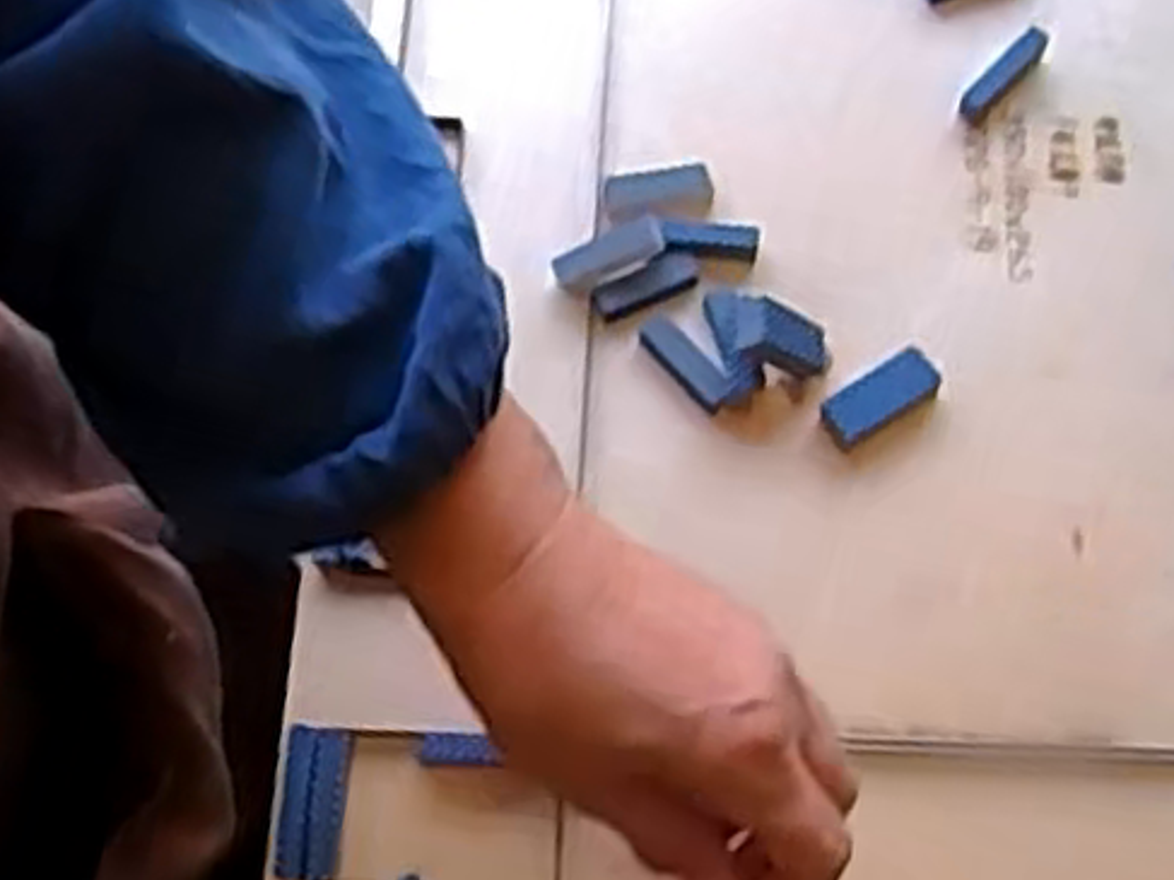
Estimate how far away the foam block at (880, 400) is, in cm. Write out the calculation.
Opposite edges: (824, 433), (936, 365)
True size: about 4.3 cm
Size in the image = sqrt((936 - 824)^2 + (433 - 365)^2) = 131 px
Focal length: about 1550 px
Distance from the camera = focal length * true size / size in the image = 1550 * 4.3 / 131 = 50.9 cm
